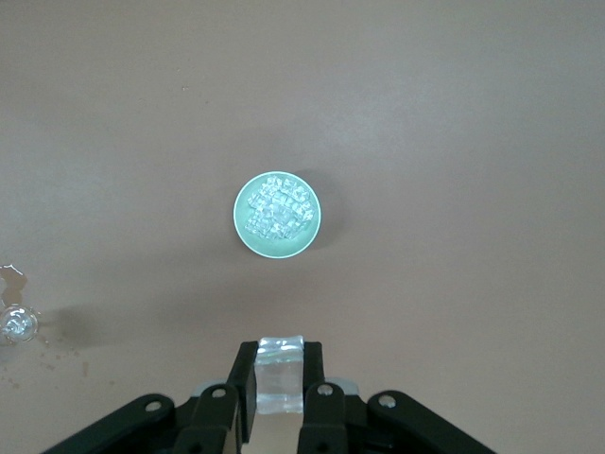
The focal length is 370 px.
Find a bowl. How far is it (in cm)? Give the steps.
Position in the image: (277, 235)
Opposite edges: (233, 215), (320, 215)
Size in the image = 320 − 233 = 87 px
Physical size ≈ 13.8 cm
Distance from the camera = focal length × physical size / size in the image = 370 × 13.8 / 87 = 58.7 cm
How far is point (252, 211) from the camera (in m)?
0.587
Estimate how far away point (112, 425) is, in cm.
10.0
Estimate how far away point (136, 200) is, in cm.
62.2
